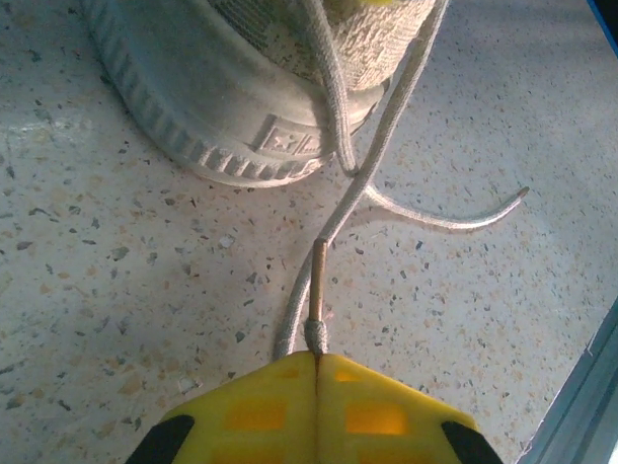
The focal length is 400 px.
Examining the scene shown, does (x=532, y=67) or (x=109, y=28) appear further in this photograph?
(x=532, y=67)

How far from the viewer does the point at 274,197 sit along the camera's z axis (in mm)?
135

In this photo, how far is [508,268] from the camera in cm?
19.9

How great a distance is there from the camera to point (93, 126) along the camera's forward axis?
0.358 feet

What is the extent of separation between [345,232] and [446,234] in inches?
2.32

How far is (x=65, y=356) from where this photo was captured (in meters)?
0.09

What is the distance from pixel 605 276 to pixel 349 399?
0.27 m

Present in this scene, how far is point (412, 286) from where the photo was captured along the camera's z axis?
158 millimetres

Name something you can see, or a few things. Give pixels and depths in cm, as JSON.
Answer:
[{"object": "sneaker", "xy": [189, 82], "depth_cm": 9.6}, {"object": "tabletop", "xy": [98, 295], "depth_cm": 9.7}]

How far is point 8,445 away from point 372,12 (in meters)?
0.12

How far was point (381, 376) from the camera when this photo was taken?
0.08 metres

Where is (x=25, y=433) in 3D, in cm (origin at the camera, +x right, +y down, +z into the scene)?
(-5.9, 4.2, 8.2)

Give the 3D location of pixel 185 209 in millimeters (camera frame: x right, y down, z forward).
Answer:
(-36, -7, 116)

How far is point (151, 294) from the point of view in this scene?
0.10m

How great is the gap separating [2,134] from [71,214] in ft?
0.08

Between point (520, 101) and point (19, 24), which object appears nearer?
point (19, 24)

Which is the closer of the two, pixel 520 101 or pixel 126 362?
pixel 126 362

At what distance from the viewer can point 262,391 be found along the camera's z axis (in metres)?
0.07
